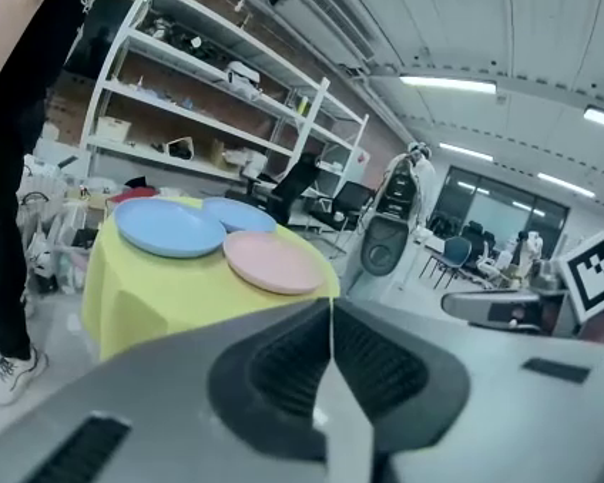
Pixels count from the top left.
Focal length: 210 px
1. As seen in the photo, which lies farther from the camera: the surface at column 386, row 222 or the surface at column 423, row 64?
The surface at column 423, row 64
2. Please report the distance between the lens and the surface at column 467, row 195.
14.4 ft
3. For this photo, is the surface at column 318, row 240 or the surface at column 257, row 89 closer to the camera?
The surface at column 257, row 89
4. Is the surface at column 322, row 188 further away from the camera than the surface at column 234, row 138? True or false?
True
